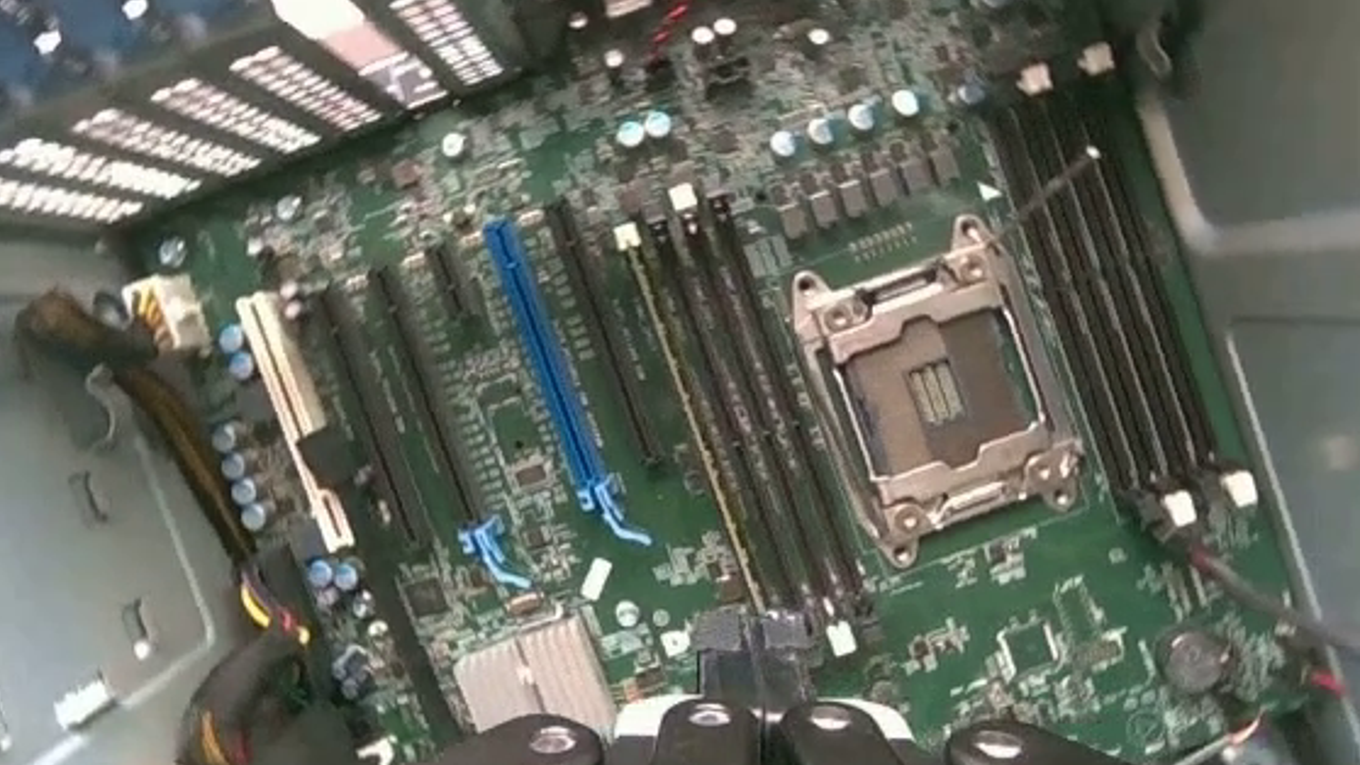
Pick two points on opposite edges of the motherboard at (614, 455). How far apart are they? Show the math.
True size ≈ 30.7 cm
Edges: (304, 568), (1177, 252)
Size in pixels = √((1177 − 304)² + (568 − 252)²) = 928 px
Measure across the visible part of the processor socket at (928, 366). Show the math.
True size ≈ 8.4 cm
Edges: (895, 271), (979, 513)
Size in pixels = √((979 − 895)² + (513 − 271)²) = 256 px
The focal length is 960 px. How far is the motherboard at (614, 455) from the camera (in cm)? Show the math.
Depth = focal length × true size / size in pixels = 960 × 30.7 / 928 = 31.8 cm
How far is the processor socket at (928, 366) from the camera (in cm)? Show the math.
Depth = focal length × true size / size in pixels = 960 × 8.4 / 256 = 31.5 cm
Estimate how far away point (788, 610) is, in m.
0.32
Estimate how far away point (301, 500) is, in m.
0.32
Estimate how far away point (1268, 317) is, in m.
0.29
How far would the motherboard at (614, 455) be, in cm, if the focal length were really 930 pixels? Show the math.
Depth = focal length × true size / size in pixels = 930 × 30.7 / 928 = 30.8 cm
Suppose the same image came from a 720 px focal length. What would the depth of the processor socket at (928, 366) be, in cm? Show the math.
Depth = focal length × true size / size in pixels = 720 × 8.4 / 256 = 23.6 cm
